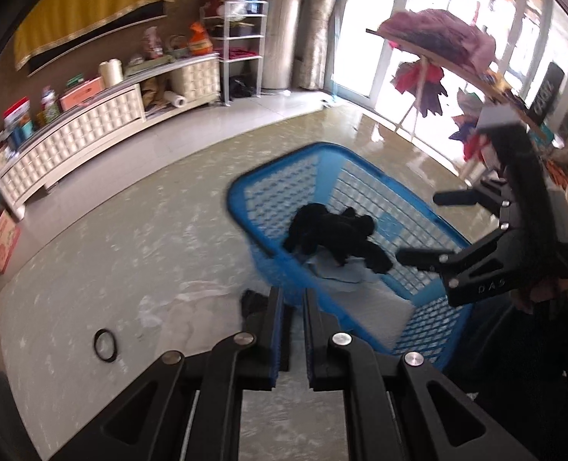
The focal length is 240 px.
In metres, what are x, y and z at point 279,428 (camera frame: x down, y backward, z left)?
(0.223, -0.196, 0.007)

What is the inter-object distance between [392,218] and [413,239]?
0.038m

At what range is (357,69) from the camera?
5.232 feet

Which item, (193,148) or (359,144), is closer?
(359,144)

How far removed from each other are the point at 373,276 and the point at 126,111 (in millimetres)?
1552

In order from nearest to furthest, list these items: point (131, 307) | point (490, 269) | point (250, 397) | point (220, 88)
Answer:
1. point (490, 269)
2. point (250, 397)
3. point (131, 307)
4. point (220, 88)

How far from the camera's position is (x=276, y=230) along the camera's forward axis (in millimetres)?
313

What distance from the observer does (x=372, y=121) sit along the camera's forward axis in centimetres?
65.8

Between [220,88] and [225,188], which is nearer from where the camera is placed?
[225,188]

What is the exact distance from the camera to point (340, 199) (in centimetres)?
32.1

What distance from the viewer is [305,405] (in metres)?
0.216

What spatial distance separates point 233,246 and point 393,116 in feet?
6.236

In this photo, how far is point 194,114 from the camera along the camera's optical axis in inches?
56.48

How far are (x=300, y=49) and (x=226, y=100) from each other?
83.2 centimetres

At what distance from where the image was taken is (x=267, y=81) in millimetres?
1644

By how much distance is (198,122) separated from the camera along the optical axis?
4.501ft

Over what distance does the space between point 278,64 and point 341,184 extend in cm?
176.2

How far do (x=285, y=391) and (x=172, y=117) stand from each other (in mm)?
1726

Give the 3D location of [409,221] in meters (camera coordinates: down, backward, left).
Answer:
(-0.011, -0.254, -0.150)

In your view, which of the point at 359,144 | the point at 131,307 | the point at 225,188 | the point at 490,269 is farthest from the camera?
the point at 359,144

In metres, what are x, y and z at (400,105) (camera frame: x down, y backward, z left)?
(-1.009, -1.533, -0.927)

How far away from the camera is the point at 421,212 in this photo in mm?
236

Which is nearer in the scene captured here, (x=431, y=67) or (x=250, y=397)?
(x=250, y=397)
